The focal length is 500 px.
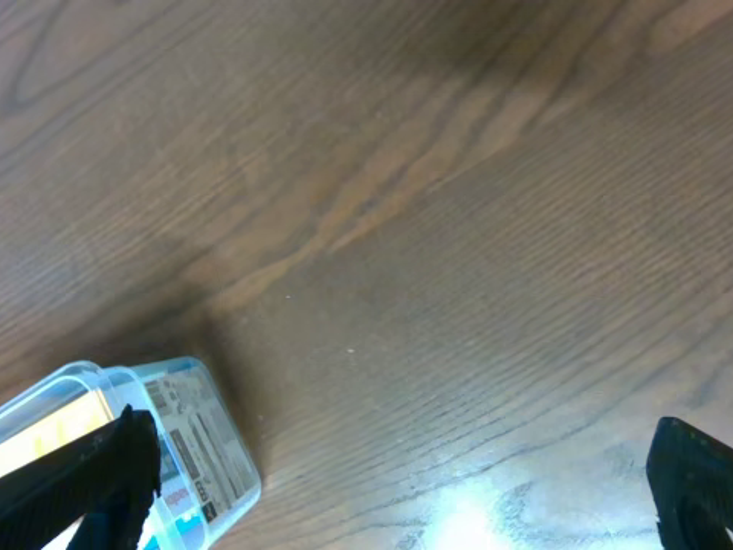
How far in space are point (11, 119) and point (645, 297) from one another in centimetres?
48.1

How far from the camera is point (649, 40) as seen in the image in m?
0.259

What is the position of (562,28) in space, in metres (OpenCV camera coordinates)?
(0.113, -0.142, 0.274)

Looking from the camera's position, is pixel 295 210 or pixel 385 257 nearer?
pixel 385 257

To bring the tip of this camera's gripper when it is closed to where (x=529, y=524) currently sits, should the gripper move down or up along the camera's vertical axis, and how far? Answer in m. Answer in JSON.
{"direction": "down", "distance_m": 0.114}

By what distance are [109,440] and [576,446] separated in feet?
0.863

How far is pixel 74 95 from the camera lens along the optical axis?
1.284 feet

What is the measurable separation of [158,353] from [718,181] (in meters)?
0.376

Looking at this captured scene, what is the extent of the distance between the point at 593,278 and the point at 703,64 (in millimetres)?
128

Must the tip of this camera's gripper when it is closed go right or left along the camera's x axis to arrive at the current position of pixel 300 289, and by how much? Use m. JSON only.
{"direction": "left", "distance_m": 0.050}

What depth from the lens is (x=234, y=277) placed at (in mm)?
349

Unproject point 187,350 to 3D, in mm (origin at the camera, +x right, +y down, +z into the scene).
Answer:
(-127, 54, 363)

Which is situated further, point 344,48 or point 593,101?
point 344,48

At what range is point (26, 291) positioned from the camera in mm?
412

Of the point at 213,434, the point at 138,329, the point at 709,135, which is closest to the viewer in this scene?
the point at 709,135

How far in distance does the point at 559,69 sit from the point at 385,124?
0.352ft

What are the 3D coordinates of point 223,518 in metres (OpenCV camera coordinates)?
(-0.084, 0.144, 0.299)

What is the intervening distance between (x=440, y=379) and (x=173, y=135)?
253 millimetres

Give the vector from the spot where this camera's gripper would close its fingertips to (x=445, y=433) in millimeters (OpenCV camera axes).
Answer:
(42, 63, 208)

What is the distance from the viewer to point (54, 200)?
15.76 inches

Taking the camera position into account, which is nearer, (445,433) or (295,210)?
(445,433)

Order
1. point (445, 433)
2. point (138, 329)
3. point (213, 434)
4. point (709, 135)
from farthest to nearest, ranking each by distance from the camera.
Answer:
point (138, 329) → point (213, 434) → point (445, 433) → point (709, 135)

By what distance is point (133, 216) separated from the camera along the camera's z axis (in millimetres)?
376

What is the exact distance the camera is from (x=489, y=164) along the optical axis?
290 mm

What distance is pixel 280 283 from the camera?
0.337m

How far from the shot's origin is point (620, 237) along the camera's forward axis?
266 millimetres

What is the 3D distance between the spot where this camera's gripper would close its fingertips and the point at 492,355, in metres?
0.209
